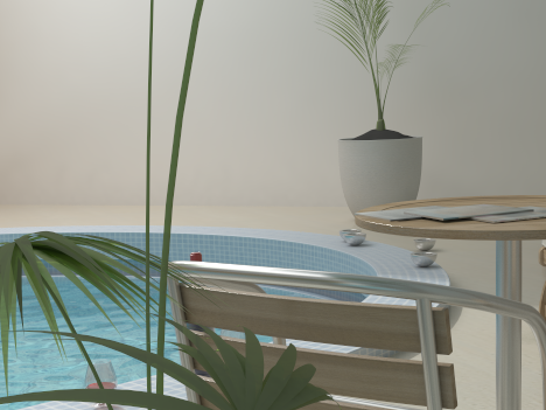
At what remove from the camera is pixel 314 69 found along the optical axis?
9.32 meters

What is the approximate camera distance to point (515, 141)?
28.6ft

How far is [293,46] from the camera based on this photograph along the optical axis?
9.38 meters

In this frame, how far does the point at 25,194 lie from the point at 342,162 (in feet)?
13.2

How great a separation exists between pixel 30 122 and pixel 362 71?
355cm

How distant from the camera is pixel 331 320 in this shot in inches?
65.3

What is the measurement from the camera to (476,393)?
11.3 ft

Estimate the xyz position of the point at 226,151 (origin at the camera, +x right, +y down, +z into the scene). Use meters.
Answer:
(-0.43, -0.50, 9.74)

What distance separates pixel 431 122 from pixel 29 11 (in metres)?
4.23

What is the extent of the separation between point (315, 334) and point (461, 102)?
741cm

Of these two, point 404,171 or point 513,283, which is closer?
point 513,283

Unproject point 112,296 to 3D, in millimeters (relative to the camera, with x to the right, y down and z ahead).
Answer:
(-240, 136, 1532)

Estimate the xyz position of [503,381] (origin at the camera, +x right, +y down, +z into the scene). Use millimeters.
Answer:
(536, 411, 2413)

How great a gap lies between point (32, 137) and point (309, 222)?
3.67 meters

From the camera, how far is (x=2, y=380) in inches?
187

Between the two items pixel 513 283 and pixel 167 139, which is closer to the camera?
pixel 513 283

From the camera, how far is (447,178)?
897 centimetres

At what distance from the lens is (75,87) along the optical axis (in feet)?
33.8

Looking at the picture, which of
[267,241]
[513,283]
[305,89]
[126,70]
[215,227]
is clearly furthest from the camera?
[126,70]

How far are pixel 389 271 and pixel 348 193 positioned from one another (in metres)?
2.78

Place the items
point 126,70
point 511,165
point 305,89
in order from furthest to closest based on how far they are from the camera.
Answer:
1. point 126,70
2. point 305,89
3. point 511,165

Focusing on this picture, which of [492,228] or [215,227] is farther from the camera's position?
[215,227]

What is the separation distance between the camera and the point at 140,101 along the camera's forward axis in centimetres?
1003
